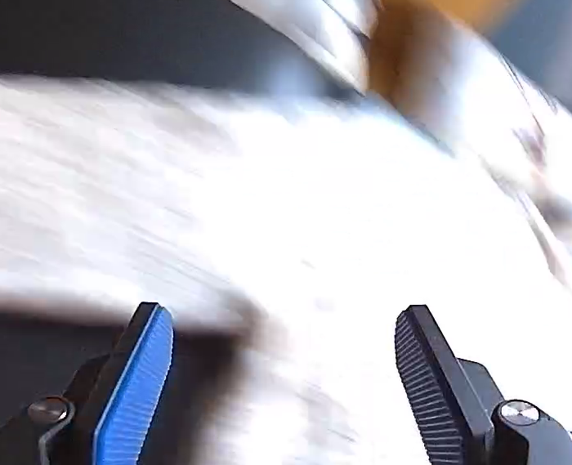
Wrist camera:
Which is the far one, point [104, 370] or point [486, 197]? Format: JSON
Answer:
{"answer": "point [486, 197]"}
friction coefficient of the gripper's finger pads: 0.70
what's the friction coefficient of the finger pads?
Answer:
it's given as 0.70.
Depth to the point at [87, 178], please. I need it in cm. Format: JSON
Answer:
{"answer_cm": 27.3}
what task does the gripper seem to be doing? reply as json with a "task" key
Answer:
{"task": "unclear, maybe handling some whitish material"}
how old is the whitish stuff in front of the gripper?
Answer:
can't tell its age from a photo.
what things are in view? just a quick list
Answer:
two gripper fingers, blurry whitish material, dark areas
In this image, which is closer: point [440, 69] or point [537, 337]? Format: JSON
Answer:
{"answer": "point [537, 337]"}
